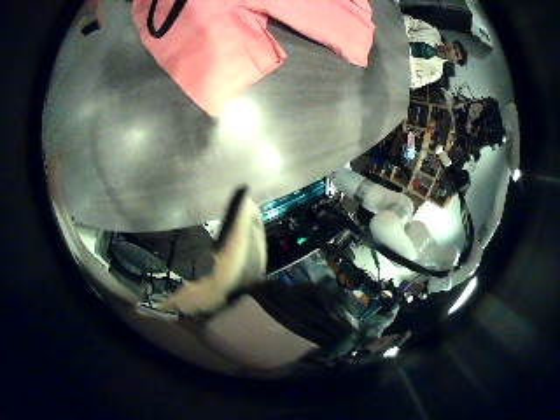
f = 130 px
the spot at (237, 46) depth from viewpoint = 6 inches
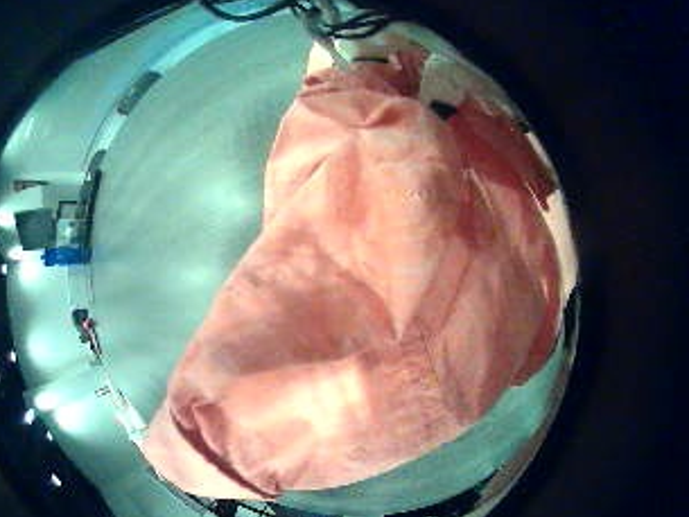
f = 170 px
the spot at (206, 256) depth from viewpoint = 4 inches
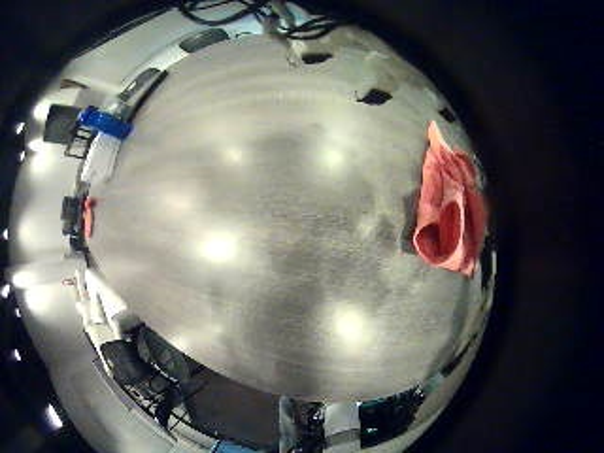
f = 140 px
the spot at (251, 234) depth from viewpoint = 7 inches
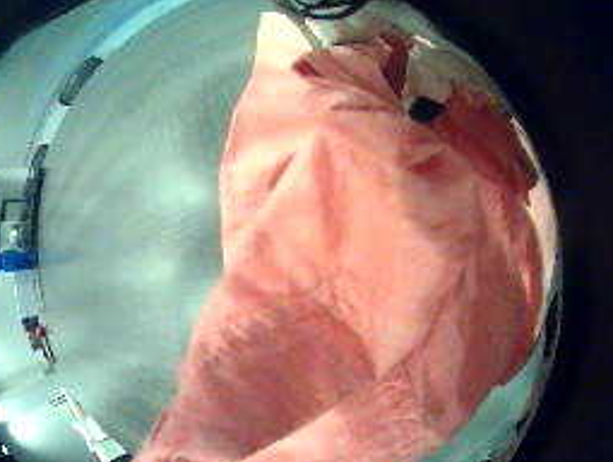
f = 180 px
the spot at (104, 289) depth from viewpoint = 4 inches
